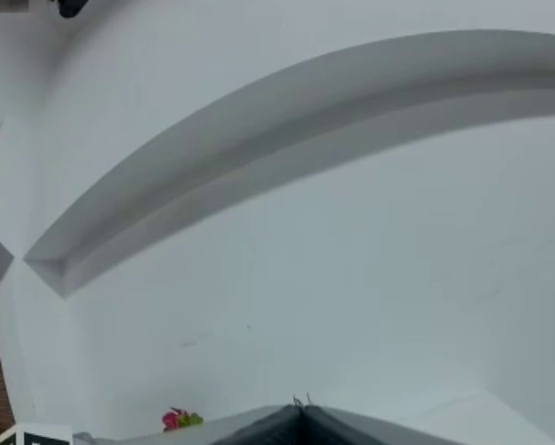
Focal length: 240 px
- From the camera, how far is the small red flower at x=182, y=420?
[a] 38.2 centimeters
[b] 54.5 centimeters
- a
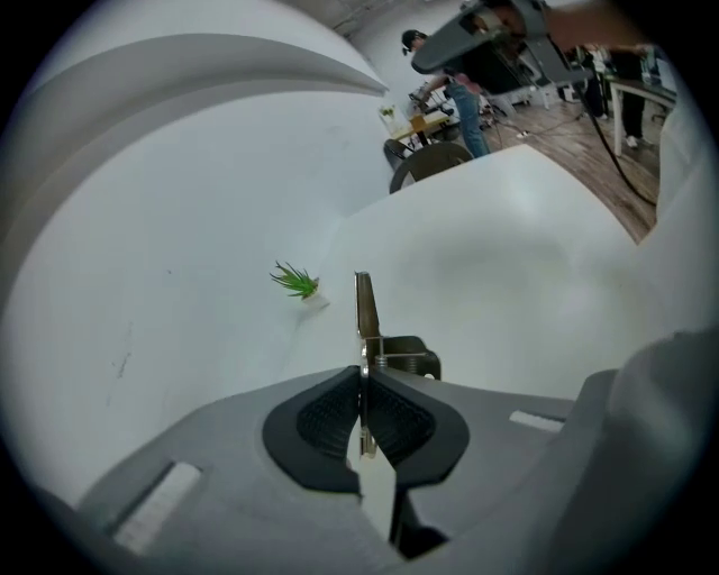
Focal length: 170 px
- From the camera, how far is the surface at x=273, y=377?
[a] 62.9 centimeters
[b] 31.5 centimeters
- b
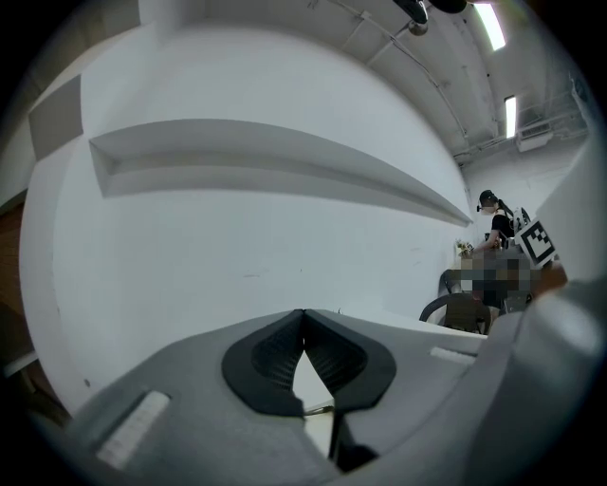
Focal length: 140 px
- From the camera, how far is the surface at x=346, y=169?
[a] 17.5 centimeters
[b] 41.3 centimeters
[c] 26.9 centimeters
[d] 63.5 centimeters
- d
